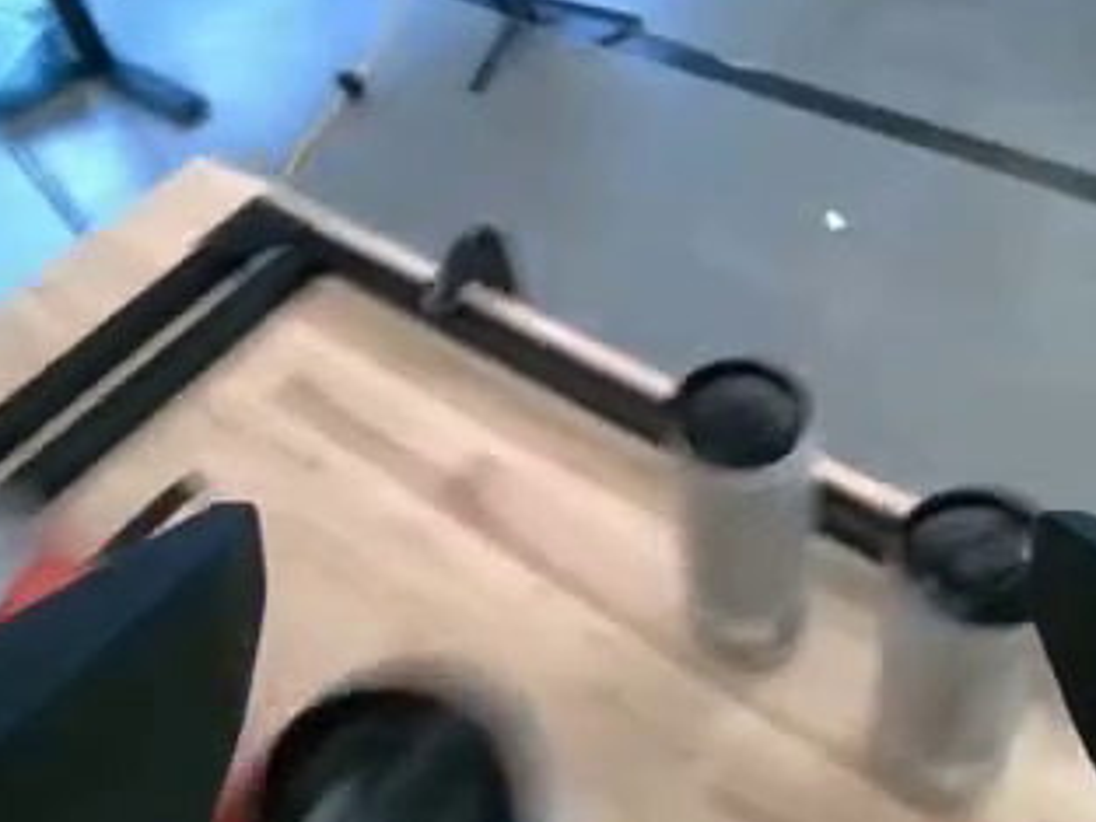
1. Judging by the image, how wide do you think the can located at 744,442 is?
Maybe 5.3 cm.
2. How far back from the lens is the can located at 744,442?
The camera is 42.2 cm from the can located at 744,442.
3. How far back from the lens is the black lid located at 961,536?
38.0 cm from the camera.
